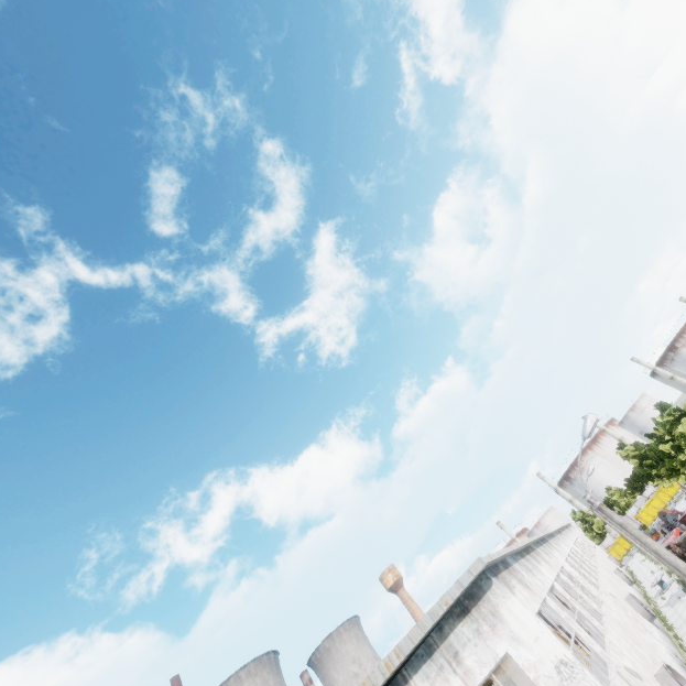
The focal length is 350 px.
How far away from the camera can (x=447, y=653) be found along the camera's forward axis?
481 inches

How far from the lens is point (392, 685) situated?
12.8 metres

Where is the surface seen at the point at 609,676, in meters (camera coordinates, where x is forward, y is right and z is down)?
(12.11, 9.33, 11.68)

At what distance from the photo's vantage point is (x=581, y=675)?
10.3 metres

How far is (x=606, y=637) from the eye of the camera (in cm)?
1605

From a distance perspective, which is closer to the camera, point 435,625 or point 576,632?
point 435,625

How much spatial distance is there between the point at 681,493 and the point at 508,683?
6640cm

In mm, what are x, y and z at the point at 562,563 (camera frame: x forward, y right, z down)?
(24268, 15321, 15393)

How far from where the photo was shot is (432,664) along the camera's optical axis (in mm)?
12345

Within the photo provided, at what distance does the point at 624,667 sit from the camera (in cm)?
1351

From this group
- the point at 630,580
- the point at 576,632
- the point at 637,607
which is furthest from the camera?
the point at 630,580

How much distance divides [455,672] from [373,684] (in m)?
2.98

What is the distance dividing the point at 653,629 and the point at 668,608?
10.4 metres

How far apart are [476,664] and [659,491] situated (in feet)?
289

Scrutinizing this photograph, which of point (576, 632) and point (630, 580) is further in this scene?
point (630, 580)

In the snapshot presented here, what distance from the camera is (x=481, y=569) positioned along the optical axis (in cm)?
1229

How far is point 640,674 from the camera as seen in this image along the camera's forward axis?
1407 centimetres

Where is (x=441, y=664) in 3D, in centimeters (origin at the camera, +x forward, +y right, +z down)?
(1221, 346, 1129)

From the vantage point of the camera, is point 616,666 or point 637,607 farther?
point 637,607

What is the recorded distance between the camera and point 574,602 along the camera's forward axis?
17.3m

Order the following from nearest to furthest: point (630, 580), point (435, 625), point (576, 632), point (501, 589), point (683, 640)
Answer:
point (501, 589)
point (435, 625)
point (576, 632)
point (683, 640)
point (630, 580)

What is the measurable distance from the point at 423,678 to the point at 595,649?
280 inches

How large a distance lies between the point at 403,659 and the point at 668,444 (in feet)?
166
